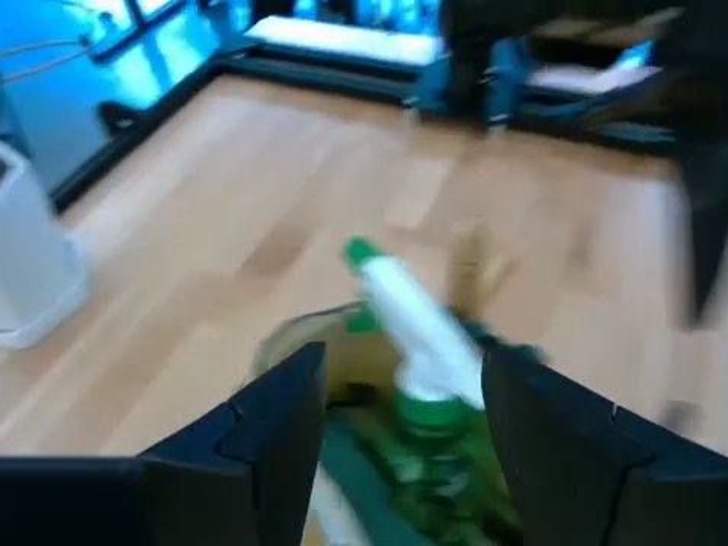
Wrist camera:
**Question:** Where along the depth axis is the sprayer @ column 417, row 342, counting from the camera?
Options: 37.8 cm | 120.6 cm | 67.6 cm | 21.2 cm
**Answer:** 21.2 cm

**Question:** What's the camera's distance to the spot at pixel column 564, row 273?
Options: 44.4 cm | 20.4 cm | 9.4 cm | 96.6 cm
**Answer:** 44.4 cm

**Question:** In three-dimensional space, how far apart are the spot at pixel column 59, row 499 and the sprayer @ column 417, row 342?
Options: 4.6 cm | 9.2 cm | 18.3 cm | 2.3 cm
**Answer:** 18.3 cm

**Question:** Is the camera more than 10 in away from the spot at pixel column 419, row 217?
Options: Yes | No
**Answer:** Yes

